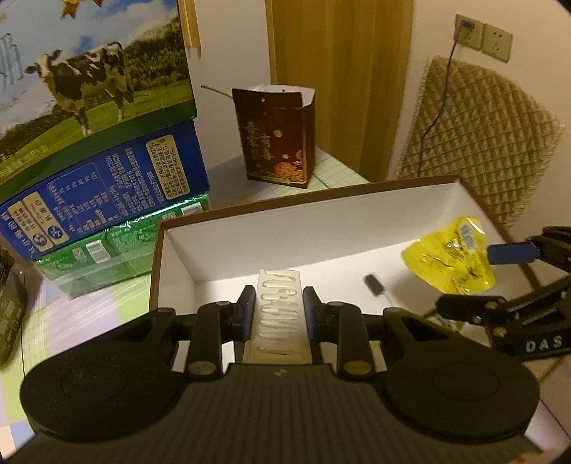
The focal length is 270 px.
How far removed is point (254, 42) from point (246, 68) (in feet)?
0.25

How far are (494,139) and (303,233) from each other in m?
0.62

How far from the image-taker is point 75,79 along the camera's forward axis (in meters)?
0.14

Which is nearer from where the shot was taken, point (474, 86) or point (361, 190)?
point (361, 190)

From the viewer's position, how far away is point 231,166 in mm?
484

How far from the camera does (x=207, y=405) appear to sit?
4.7 cm

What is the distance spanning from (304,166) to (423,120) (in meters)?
0.51

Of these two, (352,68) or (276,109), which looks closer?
(276,109)

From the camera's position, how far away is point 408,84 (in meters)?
0.69

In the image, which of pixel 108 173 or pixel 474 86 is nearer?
pixel 108 173

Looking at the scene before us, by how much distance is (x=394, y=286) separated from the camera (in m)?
0.31

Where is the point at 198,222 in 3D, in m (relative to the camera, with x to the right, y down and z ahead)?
(-0.079, -0.004, 0.249)

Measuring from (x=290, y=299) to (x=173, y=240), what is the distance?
0.572ft

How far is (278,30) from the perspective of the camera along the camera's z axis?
0.38m

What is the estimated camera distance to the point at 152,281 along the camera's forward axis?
0.647 ft

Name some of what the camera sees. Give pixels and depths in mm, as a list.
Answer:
- quilted chair (478, 139): 538 mm
- white-lined cardboard box (321, 228): 289 mm
- pale cream ridged strip (280, 318): 114 mm
- packet (450, 264): 179 mm
- dark red paper bag (278, 136): 360 mm

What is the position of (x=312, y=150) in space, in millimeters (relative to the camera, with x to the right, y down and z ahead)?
(52, -123, 409)

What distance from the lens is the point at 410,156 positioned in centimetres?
74.5
